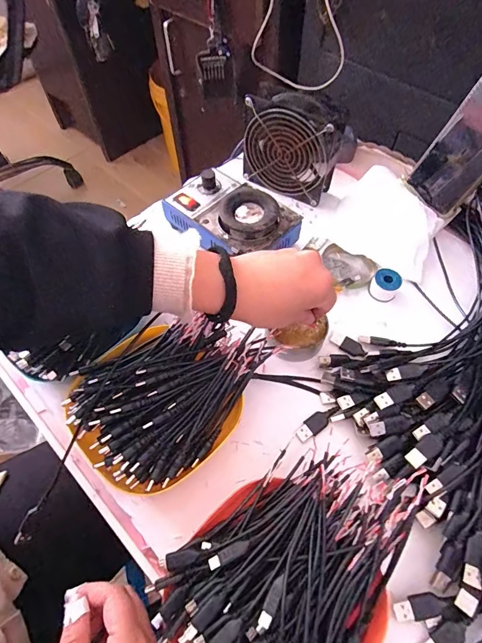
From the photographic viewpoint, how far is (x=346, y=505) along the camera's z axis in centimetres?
28.0

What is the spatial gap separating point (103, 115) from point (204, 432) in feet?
4.495

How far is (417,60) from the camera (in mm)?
497

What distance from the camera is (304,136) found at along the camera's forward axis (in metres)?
0.444

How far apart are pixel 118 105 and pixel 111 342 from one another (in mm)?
1241

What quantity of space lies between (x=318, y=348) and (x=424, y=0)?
1.436 feet

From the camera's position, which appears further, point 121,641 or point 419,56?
point 419,56

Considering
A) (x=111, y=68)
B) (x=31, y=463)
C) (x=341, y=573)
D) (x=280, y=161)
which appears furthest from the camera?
(x=111, y=68)

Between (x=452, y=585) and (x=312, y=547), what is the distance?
4.52 inches

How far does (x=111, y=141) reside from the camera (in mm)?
1446

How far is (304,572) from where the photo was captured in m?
0.254

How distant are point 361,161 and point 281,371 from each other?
1.198ft

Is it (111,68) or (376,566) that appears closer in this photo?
(376,566)

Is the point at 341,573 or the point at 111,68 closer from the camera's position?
the point at 341,573

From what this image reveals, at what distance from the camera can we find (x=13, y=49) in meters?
0.841

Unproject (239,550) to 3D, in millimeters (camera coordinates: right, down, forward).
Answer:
(-1, 158, 260)

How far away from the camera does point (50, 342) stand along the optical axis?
0.341 metres

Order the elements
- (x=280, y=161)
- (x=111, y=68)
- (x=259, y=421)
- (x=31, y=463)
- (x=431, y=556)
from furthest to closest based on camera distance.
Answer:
(x=111, y=68), (x=280, y=161), (x=31, y=463), (x=259, y=421), (x=431, y=556)

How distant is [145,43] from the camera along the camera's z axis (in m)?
1.061

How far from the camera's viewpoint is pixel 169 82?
896 millimetres

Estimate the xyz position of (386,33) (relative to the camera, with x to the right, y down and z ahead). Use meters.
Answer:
(0.189, -0.376, 0.490)

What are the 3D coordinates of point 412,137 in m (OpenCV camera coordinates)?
(0.252, -0.270, 0.552)

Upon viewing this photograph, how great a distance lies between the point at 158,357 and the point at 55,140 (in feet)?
4.504
